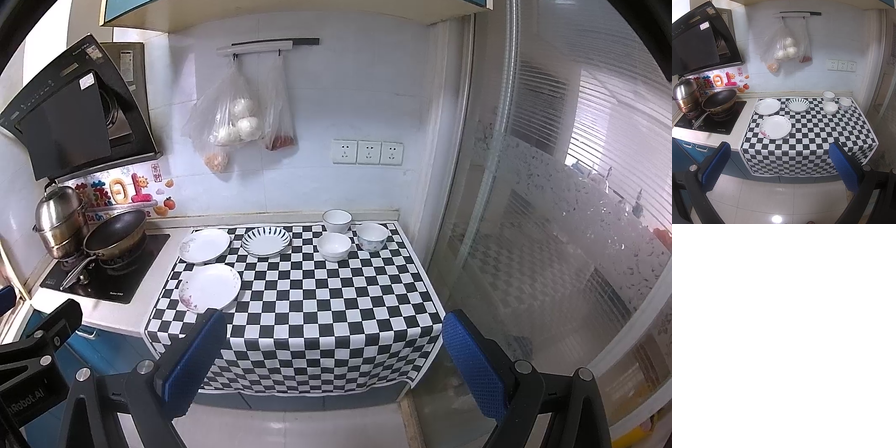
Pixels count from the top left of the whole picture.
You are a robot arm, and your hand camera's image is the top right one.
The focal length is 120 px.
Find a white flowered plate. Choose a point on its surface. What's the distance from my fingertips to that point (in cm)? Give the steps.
Where the fingertips would meet: at (778, 138), depth ≈ 13.1 cm
White flowered plate: at (775, 126), depth ≈ 83.6 cm
Forward = object depth − fingertip depth = 83.6 − 13.1 = 70.5 cm
Right of the fingertips ≈ -2.7 cm
Down from the fingertips ≈ 10.2 cm
Distance = √(forward² + right² + down²) = √(70.5² + (-2.7)² + 10.2²) = 71.3 cm
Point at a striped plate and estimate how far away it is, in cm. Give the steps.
Position in the image: (798, 105)
Edges: (786, 105), (809, 105)
Span in pixels = 809 − 786 = 23 px
True span ≈ 19.8 cm
Distance = focal length × true span / span in pixels = 120 × 19.8 / 23 = 103.3 cm
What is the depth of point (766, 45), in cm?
81.5
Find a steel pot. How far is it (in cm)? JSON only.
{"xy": [686, 94], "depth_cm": 84.4}
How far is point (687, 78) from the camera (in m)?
1.074
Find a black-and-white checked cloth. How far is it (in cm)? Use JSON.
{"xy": [817, 130], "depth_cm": 77.8}
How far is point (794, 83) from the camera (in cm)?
106.9
